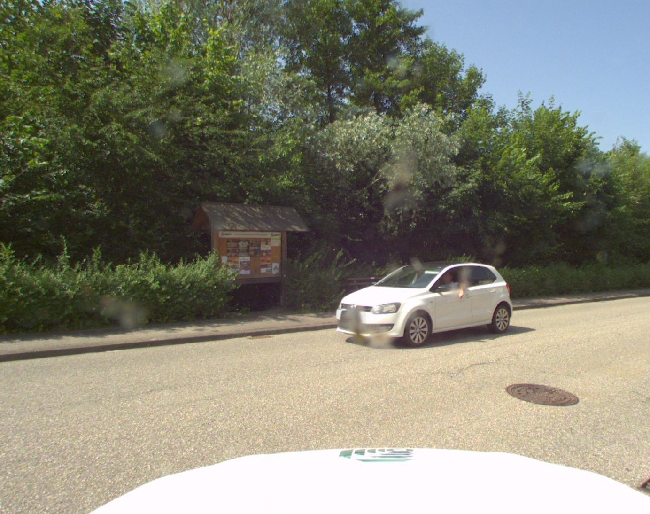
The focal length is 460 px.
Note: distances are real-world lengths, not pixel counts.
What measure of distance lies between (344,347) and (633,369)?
172 inches

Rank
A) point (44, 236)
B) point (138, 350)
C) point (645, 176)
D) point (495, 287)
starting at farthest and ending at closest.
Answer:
point (645, 176) → point (44, 236) → point (495, 287) → point (138, 350)

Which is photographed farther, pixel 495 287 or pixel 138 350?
pixel 495 287

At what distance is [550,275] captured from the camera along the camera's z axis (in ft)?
57.8

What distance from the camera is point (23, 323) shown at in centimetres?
819

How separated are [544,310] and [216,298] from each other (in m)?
9.71

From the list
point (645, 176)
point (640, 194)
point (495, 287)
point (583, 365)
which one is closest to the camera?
point (583, 365)

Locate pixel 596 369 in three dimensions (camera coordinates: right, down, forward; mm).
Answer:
(3928, 1588, 6136)

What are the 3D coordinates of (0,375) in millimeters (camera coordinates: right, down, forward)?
(-3880, 1432, 5899)

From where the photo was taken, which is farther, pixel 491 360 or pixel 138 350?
pixel 138 350

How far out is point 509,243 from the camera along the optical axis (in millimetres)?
19943

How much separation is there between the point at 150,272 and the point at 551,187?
15.8m

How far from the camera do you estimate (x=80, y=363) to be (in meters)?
6.50

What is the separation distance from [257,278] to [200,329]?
3282mm

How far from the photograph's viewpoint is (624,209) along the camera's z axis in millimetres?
23771

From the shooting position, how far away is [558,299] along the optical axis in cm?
1626

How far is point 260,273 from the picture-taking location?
11984 millimetres

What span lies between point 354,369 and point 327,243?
29.5 ft

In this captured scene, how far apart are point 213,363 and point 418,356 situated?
294cm

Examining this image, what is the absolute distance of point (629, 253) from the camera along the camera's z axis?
1161 inches

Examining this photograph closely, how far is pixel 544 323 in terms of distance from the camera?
1029 centimetres

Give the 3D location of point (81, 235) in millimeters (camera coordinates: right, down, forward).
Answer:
(-5155, -441, 10378)

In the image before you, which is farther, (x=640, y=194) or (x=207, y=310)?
(x=640, y=194)
